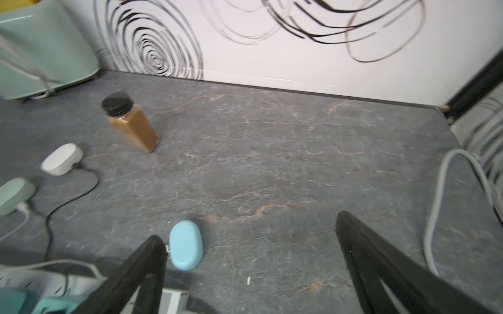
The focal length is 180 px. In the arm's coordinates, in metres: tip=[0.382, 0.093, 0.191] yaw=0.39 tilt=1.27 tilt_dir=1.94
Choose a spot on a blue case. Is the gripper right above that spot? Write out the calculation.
Blue case: at (186, 245)
Where the gripper would land: (242, 310)
Gap right in the image ≈ -0.082 m
Gap up in the image ≈ 0.062 m
Image right, in the arm's axes = (cos(yaw), sin(yaw)) = (cos(0.39), sin(0.39)) = (0.925, 0.380)
Image up, in the arm's axes = (-sin(yaw), cos(yaw)) = (-0.380, 0.925)
Move = gap right × image right + gap up × image up = -0.082 × (0.925, 0.380) + 0.062 × (-0.380, 0.925) = (-0.099, 0.026) m
Goal = tip + move = (0.382, 0.093) + (-0.099, 0.026) = (0.283, 0.119) m
Length of the move = √((-0.099)² + 0.026²) = 0.102 m
Lined up (within 0.02 m)? 0.102 ≥ 0.02, so no
